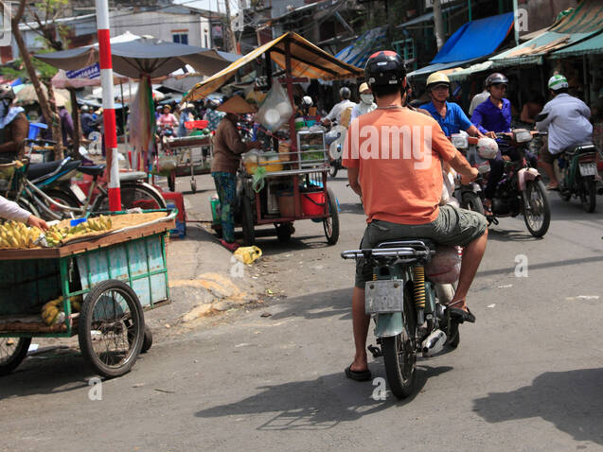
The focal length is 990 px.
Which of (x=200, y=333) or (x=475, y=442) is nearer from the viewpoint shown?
(x=475, y=442)

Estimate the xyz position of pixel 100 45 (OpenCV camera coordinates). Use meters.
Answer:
(-1.80, -1.62, 9.03)

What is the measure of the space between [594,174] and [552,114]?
989mm

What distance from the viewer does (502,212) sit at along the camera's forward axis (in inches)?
457

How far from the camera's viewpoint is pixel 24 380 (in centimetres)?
719

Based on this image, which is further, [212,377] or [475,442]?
[212,377]

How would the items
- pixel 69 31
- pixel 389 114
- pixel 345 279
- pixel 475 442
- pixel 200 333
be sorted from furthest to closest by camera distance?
pixel 69 31
pixel 345 279
pixel 200 333
pixel 389 114
pixel 475 442

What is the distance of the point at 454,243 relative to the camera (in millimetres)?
5829

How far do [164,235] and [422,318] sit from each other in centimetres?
271

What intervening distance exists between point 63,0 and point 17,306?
19494 millimetres

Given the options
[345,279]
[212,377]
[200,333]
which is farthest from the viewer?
[345,279]

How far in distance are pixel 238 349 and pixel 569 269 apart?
3543mm

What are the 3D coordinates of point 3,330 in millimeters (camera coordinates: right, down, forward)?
(-1969, 690, 6792)

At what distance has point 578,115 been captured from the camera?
1269 centimetres

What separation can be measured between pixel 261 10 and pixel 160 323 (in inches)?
1956

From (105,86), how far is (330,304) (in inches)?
109

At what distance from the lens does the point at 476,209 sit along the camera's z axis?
9.37 m

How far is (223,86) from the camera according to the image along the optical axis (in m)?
14.2

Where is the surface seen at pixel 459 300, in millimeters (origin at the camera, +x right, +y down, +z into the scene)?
(965, 453, 6011)

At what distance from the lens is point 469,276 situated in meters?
6.01

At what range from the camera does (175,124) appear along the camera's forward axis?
3207 cm

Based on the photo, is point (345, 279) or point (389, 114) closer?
point (389, 114)

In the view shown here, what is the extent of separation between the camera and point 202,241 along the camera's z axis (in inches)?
501
